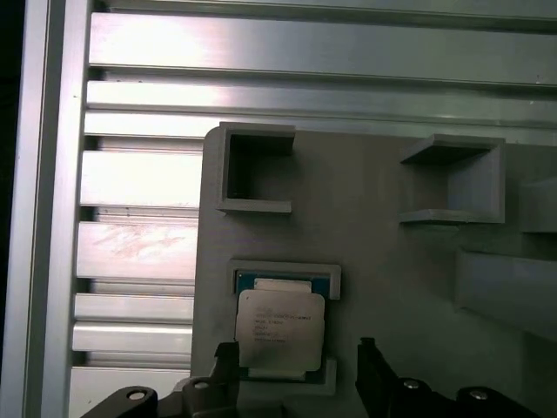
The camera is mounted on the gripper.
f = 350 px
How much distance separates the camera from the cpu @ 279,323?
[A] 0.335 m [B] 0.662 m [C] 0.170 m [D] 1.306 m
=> C
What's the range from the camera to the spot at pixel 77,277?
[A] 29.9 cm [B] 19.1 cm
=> B
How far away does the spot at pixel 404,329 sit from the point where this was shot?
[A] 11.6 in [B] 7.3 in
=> B
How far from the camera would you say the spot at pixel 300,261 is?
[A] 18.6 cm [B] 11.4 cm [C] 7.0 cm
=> A
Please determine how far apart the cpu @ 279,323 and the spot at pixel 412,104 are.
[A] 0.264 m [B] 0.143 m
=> B
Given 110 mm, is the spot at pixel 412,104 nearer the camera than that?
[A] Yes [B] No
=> B
